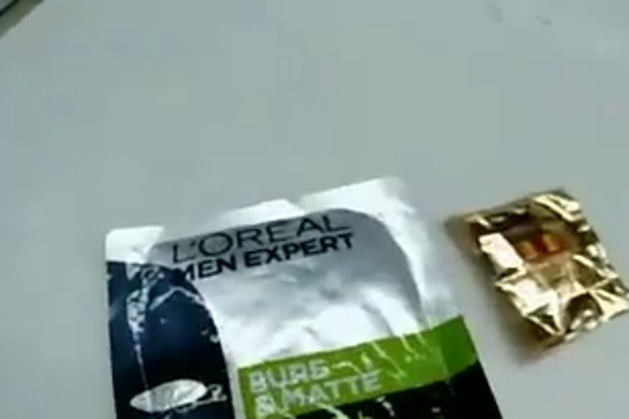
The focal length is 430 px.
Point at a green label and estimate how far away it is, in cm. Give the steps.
Pixel: (295, 387)
Edges: (351, 346), (364, 400)
Apparent size = sqrt((364 - 351)^2 + (400 - 346)^2) = 56 px
Real size: about 1.7 cm
Depth = focal length * real size / apparent size = 430 * 1.7 / 56 = 13.1 cm
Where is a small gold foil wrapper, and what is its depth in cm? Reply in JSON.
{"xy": [540, 246], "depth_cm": 15.4}
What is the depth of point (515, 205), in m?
0.165
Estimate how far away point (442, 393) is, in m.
0.124
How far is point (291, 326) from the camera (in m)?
0.135
